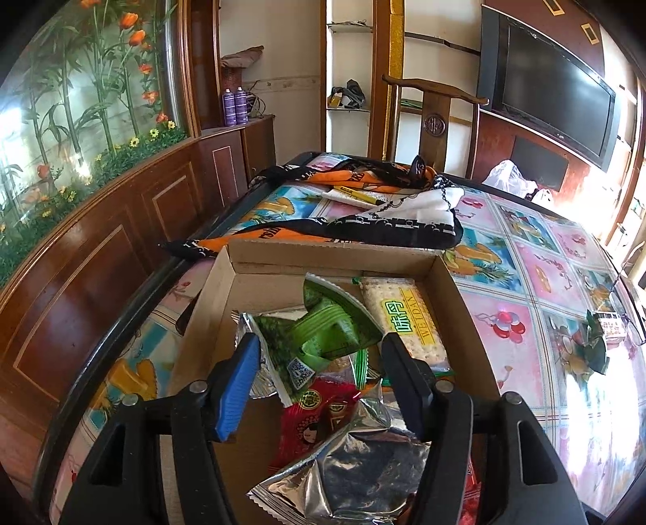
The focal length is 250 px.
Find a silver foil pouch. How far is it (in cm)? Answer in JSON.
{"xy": [362, 474], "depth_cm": 8.6}
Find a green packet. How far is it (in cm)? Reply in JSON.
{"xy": [337, 327], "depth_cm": 10.9}
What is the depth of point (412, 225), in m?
0.282
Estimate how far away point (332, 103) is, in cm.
109.3
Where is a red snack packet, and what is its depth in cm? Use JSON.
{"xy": [330, 402], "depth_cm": 12.6}
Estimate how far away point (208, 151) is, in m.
1.058
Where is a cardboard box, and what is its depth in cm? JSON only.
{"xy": [254, 276], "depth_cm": 23.6}
